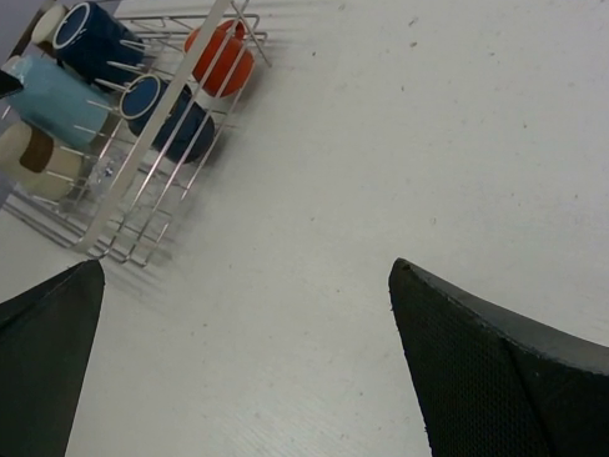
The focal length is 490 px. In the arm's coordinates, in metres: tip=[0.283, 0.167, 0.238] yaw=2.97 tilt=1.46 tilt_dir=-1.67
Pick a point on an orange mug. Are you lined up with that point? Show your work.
Orange mug: pixel (233, 50)
Going straight down, the gripper lands at: (449, 383)
Offset right in the picture ≈ -0.123 m
Offset up in the picture ≈ 0.319 m
Picture right, in the arm's axes = (cos(yaw), sin(yaw)) = (cos(2.97), sin(2.97)) = (-0.985, 0.171)
Picture up, in the arm's axes = (-sin(yaw), cos(yaw)) = (-0.171, -0.985)
Move = offset right × picture right + offset up × picture up = -0.123 × (-0.985, 0.171) + 0.319 × (-0.171, -0.985) = (0.067, -0.335) m
Target = tip + move = (0.283, 0.167) + (0.067, -0.335) = (0.350, -0.168) m
Distance to move = √(0.067² + (-0.335)²) = 0.342 m
Lined up (within 0.02 m)? 0.342 ≥ 0.02, so no
